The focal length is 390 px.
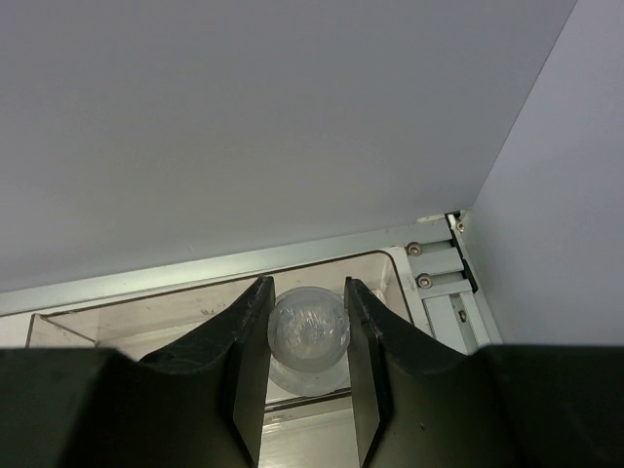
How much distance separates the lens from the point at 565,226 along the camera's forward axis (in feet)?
0.728

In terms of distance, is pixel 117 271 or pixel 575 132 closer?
pixel 575 132

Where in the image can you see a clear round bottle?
(307, 334)

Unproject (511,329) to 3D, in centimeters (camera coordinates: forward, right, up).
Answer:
(28.8, 15.3, -7.3)

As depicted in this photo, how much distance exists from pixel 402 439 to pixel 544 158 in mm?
222

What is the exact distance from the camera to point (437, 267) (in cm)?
31.8

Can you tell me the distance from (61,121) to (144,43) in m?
0.068

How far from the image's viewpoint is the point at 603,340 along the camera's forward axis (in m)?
0.208

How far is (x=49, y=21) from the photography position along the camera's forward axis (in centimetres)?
15.4

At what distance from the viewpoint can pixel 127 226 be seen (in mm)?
286

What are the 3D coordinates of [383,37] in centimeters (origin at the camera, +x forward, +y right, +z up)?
(18.4, 3.6, 9.4)

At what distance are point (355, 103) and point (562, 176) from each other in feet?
0.412

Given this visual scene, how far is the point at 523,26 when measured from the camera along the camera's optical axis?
190 mm

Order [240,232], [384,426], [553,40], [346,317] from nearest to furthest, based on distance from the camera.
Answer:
[384,426] < [346,317] < [553,40] < [240,232]

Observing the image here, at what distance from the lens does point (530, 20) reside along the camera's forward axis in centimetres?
18.8

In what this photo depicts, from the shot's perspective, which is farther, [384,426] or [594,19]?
[594,19]

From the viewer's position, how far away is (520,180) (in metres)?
0.258

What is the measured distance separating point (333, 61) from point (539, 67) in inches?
4.73
